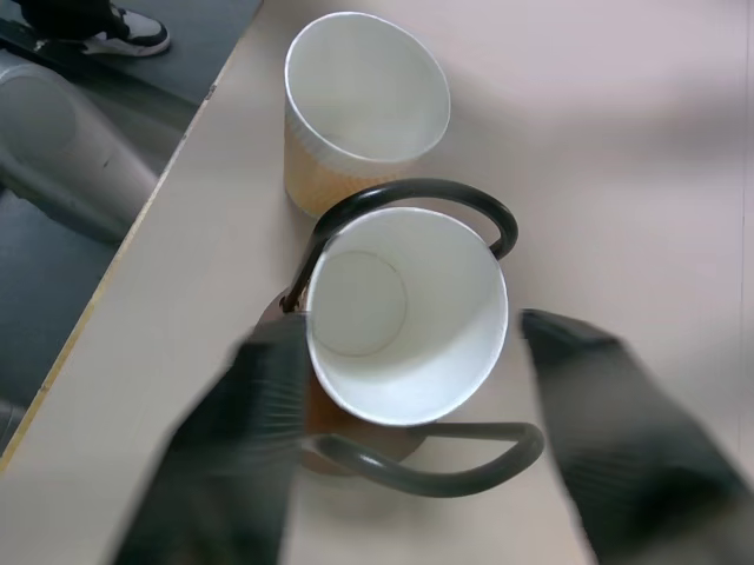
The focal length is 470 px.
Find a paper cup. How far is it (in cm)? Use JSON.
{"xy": [368, 97], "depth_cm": 23.3}
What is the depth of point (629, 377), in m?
0.07
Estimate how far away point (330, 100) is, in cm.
23.5
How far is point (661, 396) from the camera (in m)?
0.07
